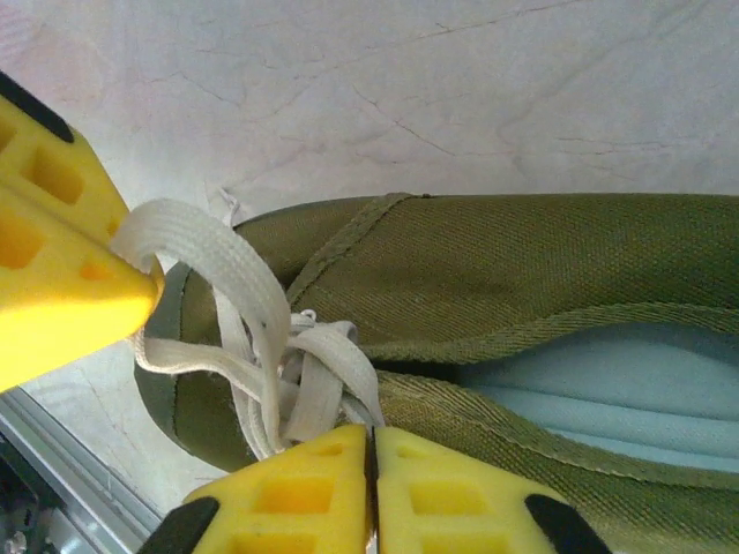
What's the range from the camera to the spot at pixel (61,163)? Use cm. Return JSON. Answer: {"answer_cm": 8.9}
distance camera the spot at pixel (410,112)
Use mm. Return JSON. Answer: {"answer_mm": 183}
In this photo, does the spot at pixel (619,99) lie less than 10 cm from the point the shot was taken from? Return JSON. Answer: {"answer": false}
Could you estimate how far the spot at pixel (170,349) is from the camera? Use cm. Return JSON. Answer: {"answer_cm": 11.0}
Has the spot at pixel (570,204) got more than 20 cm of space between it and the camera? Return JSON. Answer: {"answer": false}
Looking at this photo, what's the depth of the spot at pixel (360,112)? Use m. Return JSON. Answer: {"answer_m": 0.195}
